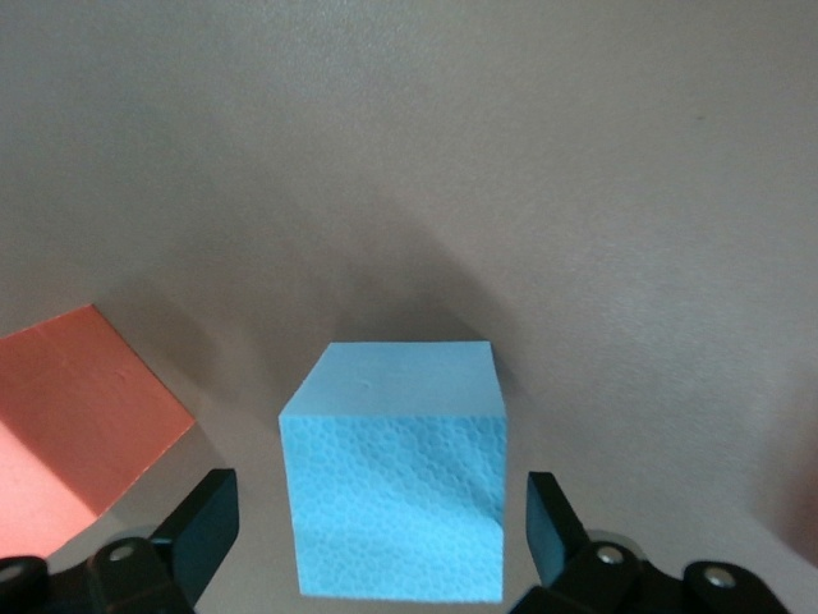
### What lateral and vertical jog brings the TCP onto the line toward the blue block at x=396, y=467?
A) right 0.6 cm and down 2.4 cm
B) right 0.6 cm and up 2.4 cm
B

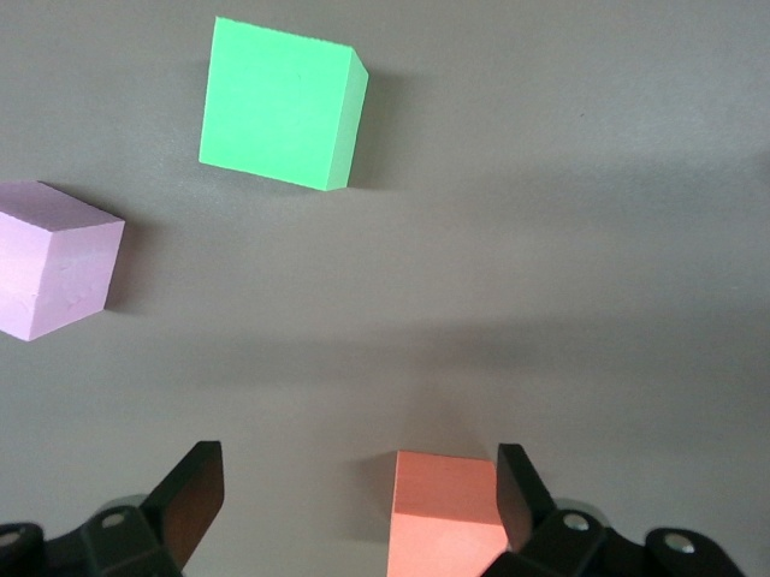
### What lateral and vertical jog brings the TCP onto the line toward the green block at x=280, y=102?
A) right 3.7 cm and down 14.2 cm
B) left 3.7 cm and up 14.2 cm
C) right 3.7 cm and up 14.2 cm
D) left 3.7 cm and down 14.2 cm
B

